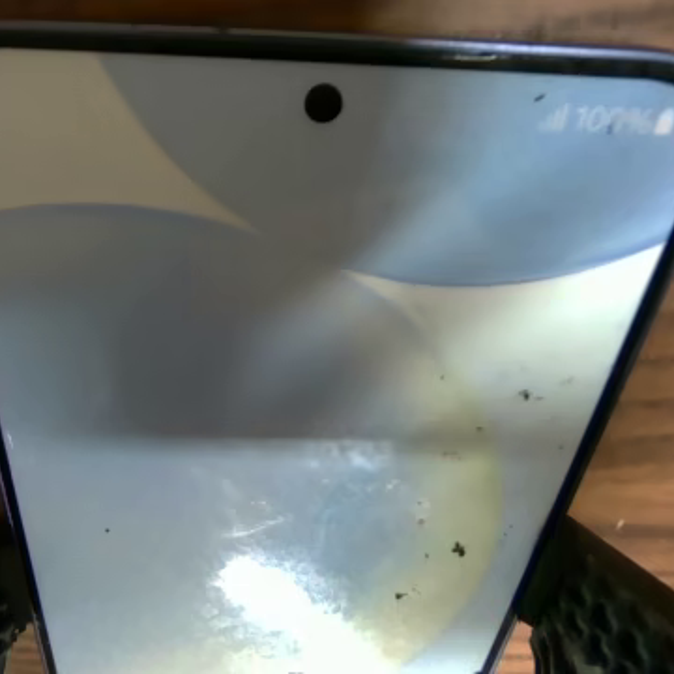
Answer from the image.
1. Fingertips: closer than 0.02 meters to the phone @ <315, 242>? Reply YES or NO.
NO.
